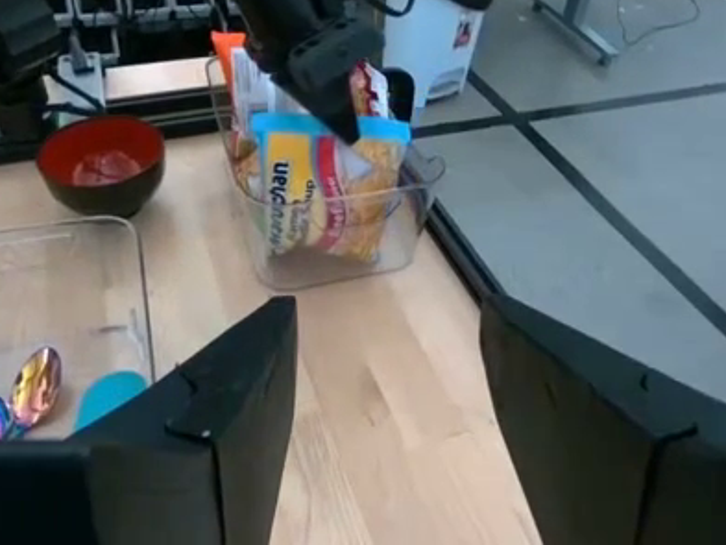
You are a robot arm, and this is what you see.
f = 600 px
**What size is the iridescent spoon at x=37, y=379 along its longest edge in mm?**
52 millimetres.

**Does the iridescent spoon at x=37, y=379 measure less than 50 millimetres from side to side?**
Yes.

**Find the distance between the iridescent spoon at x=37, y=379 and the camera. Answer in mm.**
414 millimetres.

